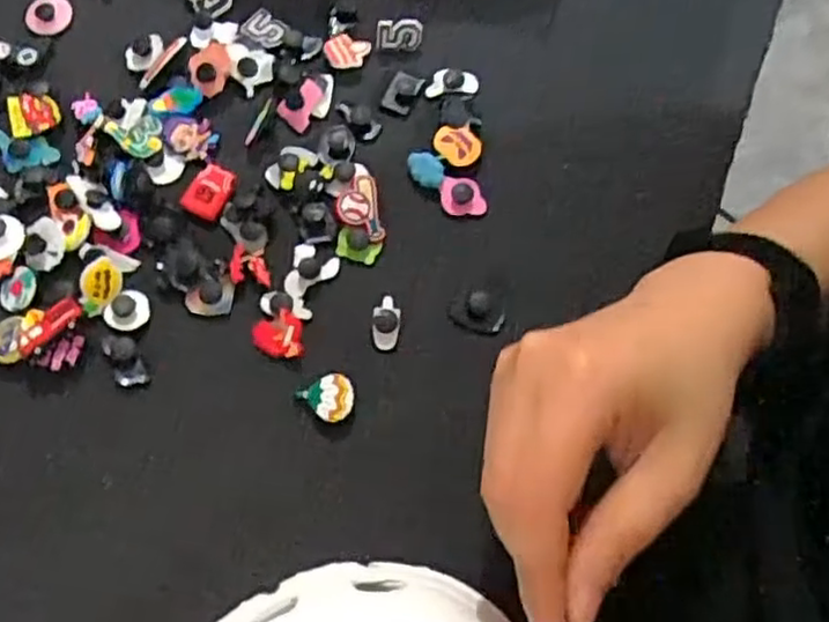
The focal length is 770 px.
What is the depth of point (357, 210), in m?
0.40
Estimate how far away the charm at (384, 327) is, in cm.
37.7
